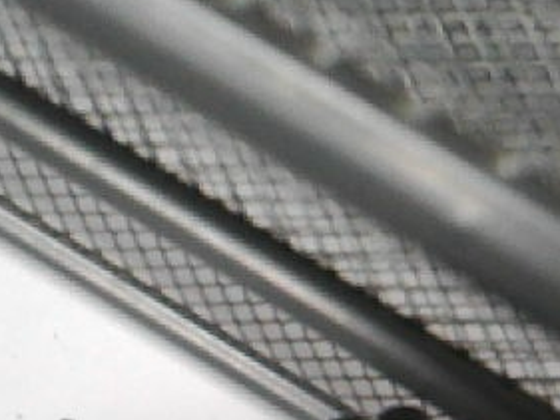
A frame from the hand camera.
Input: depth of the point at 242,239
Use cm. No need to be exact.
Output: 18 centimeters.
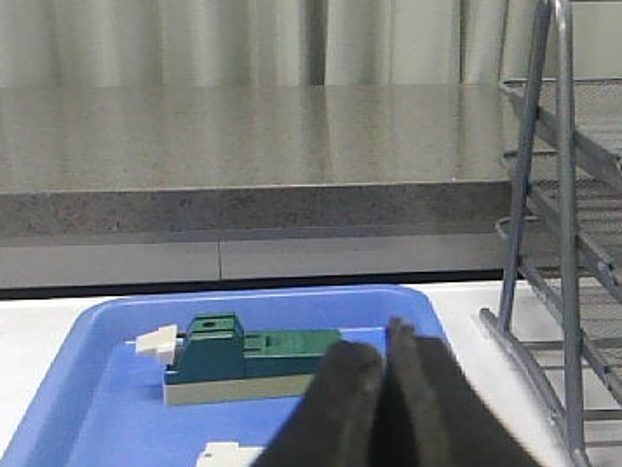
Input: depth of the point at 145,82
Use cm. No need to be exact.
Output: 147 centimeters.
